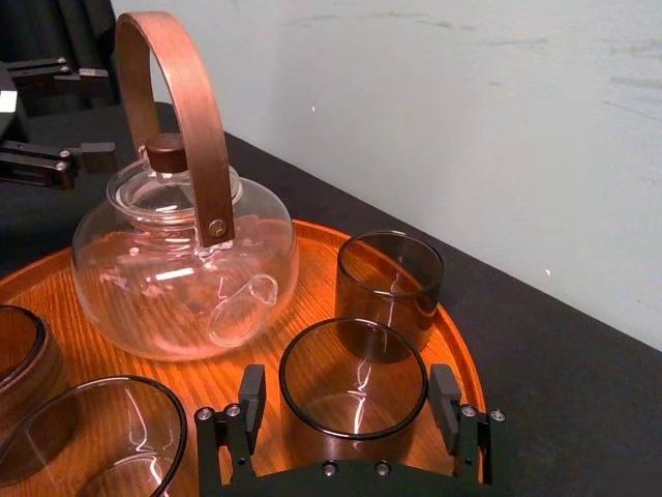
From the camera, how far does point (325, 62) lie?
1.408 feet

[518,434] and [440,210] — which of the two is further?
[440,210]

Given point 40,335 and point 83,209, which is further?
point 83,209

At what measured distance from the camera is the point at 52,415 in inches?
6.50

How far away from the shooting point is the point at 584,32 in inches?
10.10

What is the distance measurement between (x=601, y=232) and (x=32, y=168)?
37.5cm

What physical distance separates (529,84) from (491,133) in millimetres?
44

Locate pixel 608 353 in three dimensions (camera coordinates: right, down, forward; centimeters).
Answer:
(19.0, 6.8, 27.8)

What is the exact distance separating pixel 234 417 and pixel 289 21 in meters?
0.435

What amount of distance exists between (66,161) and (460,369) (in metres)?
0.270

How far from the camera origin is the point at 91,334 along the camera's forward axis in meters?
0.276

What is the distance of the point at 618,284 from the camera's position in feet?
0.970

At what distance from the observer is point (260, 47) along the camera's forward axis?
49.7 centimetres

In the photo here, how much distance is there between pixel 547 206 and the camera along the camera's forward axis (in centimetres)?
31.3

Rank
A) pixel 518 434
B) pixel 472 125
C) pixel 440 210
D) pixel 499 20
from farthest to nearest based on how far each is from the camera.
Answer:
pixel 440 210, pixel 472 125, pixel 499 20, pixel 518 434

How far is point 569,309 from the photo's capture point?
1.029ft

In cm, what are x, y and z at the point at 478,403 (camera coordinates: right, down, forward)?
(7.9, 8.1, 22.2)

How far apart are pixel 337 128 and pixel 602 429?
14.12 inches

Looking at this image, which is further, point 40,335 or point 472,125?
point 472,125

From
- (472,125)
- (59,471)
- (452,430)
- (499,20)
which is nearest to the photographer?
(452,430)

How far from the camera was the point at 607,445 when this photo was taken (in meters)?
0.223

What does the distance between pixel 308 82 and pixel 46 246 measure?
1.024 feet

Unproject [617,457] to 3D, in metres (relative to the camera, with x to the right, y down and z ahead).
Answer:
(0.153, 0.109, 0.217)
